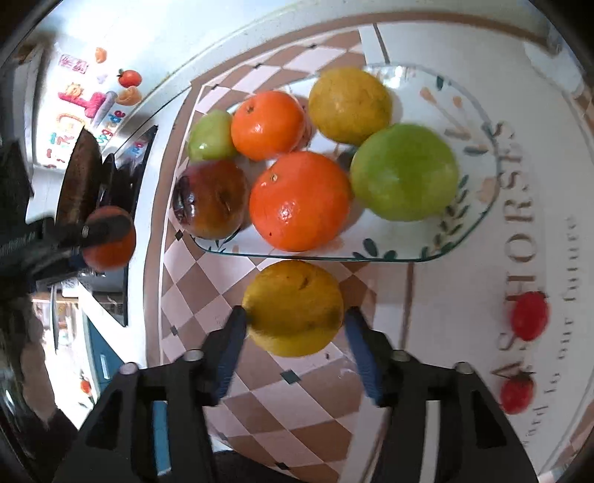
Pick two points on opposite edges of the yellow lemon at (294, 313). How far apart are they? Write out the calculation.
Actual size ≈ 5.4 cm
Endpoints: (282, 261), (305, 355)
Size in pixels = √((305 - 282)² + (355 - 261)²) = 97 px
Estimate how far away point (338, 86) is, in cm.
11.0
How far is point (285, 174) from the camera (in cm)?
11.9
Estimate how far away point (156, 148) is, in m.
0.332
